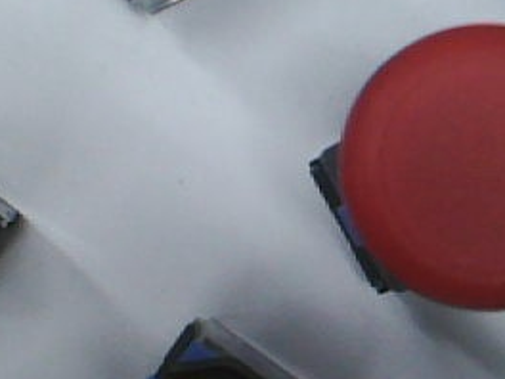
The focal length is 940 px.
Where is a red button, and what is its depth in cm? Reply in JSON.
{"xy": [486, 150], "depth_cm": 12.2}
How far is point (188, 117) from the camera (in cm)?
20.2
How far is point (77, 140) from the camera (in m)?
0.203
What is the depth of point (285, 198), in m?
0.199
